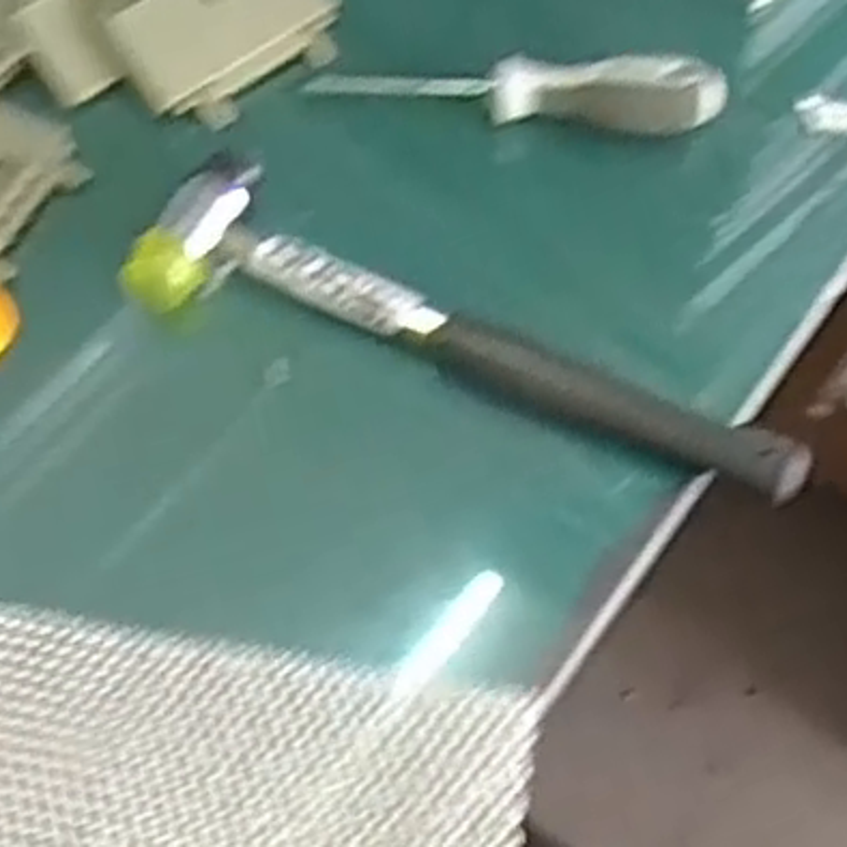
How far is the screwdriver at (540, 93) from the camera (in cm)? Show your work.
Edge pixels: (300, 91), (730, 91)
Real span parallel to the image plane: about 16.9 cm
Span in the image = 730 - 300 = 430 px
Focal length: about 1410 px
Distance from the camera = focal length * real span / span in the image = 1410 * 16.9 / 430 = 55.4 cm
